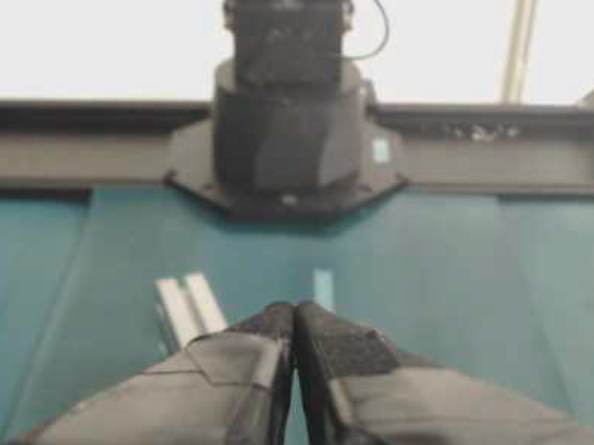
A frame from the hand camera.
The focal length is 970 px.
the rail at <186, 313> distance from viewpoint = 0.625 metres
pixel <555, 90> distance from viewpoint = 1.081 metres
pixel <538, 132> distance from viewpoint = 0.939 metres
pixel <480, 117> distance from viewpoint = 0.940 metres
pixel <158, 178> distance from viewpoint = 0.824 metres
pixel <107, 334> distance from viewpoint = 0.634 metres
